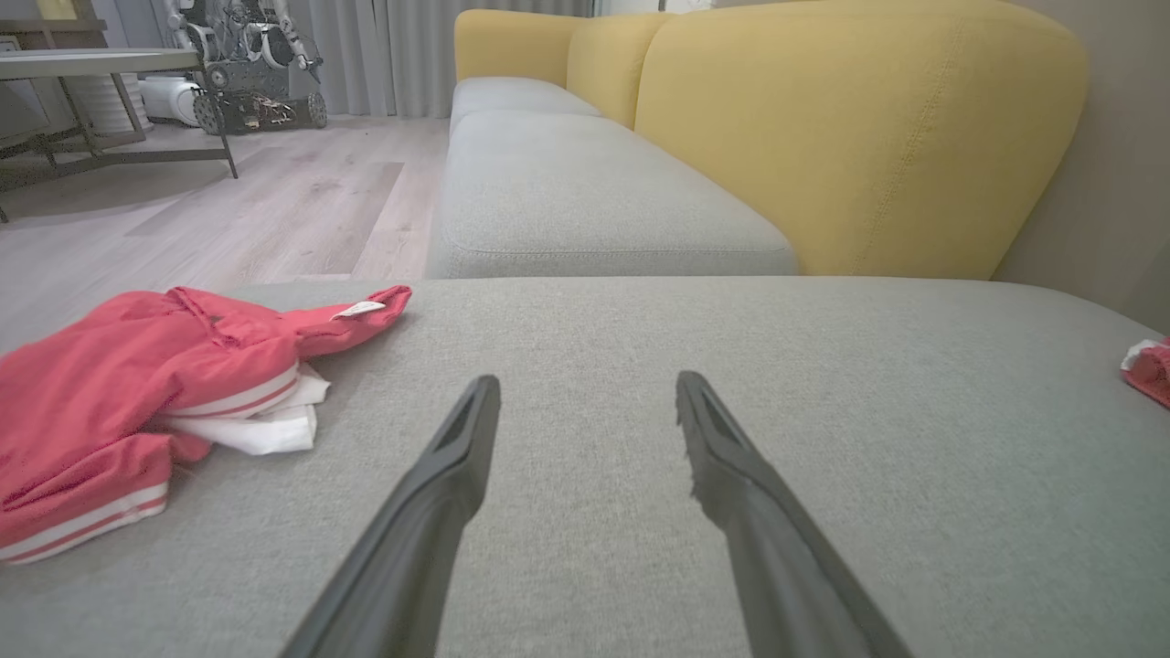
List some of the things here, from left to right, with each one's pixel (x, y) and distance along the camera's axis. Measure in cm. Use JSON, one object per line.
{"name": "wheeled robot", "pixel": [247, 49], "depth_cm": 252.4}
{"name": "gray curtain", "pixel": [383, 58], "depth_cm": 307.6}
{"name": "yellow gray sofa", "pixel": [912, 138], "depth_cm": 56.9}

